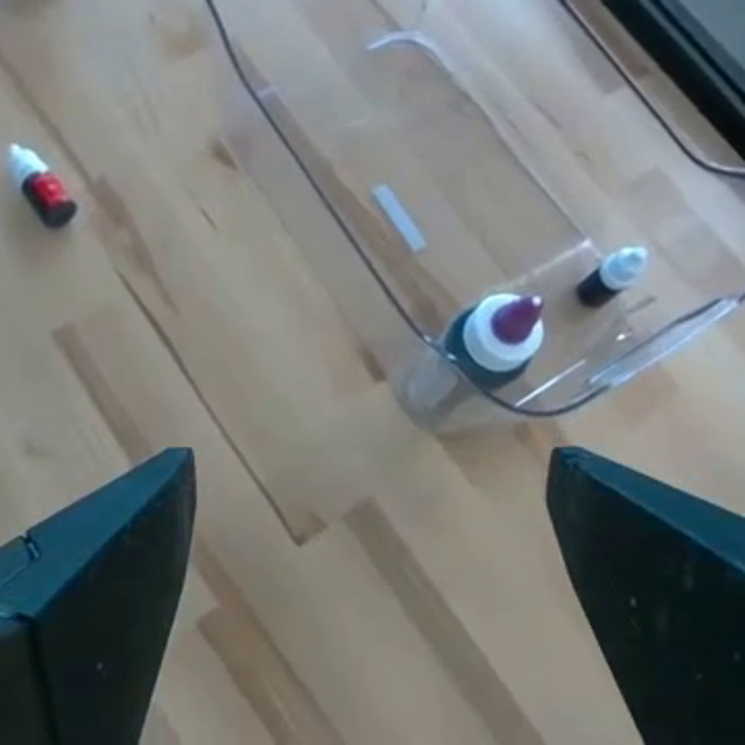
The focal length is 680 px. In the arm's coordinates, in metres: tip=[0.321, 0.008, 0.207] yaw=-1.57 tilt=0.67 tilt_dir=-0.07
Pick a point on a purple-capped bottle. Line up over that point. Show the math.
Purple-capped bottle: pixel (497, 330)
Where the gripper would land: (318, 553)
Offset right in the picture ≈ 0.061 m
Offset up in the picture ≈ 0.076 m
Picture right, in the arm's axes = (cos(yaw), sin(yaw)) = (cos(-1.57), sin(-1.57)) = (0.001, -1.000)
Picture up, in the arm's axes = (-sin(yaw), cos(yaw)) = (1.000, 0.001)
Move = offset right · picture right + offset up · picture up = 0.061 · (0.001, -1.000) + 0.076 · (1.000, 0.001) = (0.076, -0.061) m
Goal = tip + move = (0.321, 0.008) + (0.076, -0.061) = (0.397, -0.053) m
Distance to move = √(0.076² + (-0.061)²) = 0.097 m
Lined up already (within 0.02 m)? 0.097 ≥ 0.02, so no
